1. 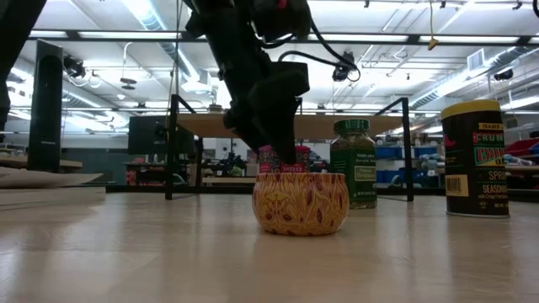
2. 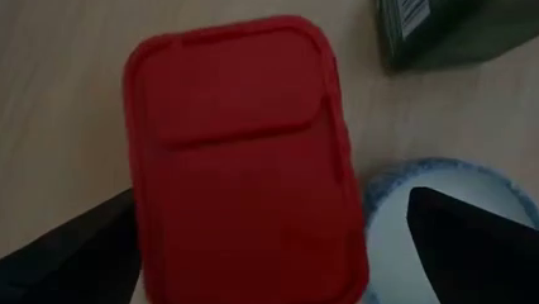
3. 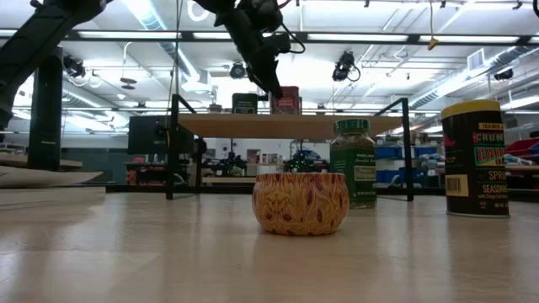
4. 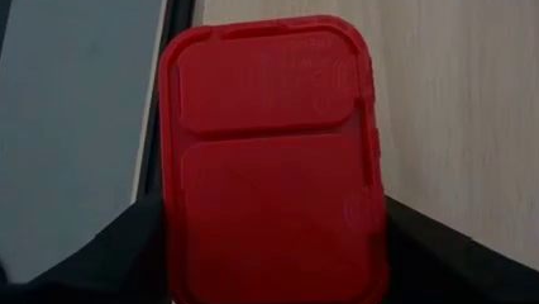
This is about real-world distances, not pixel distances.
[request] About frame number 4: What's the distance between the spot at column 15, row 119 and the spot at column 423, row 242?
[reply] 141.0 cm
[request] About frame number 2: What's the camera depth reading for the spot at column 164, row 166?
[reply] 8.3 cm
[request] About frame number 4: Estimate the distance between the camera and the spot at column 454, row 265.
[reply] 6.8 cm
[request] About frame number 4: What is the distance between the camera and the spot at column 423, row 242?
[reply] 7.6 cm
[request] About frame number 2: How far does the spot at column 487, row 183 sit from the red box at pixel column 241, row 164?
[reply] 8.9 cm
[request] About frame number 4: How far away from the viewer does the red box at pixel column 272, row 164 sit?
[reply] 8.3 cm
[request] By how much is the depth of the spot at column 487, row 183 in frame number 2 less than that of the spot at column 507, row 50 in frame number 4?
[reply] 4.0 cm
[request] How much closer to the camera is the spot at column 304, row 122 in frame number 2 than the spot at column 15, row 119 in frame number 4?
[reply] 113.5 cm
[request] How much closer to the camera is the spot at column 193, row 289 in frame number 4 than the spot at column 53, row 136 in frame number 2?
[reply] 8.4 cm
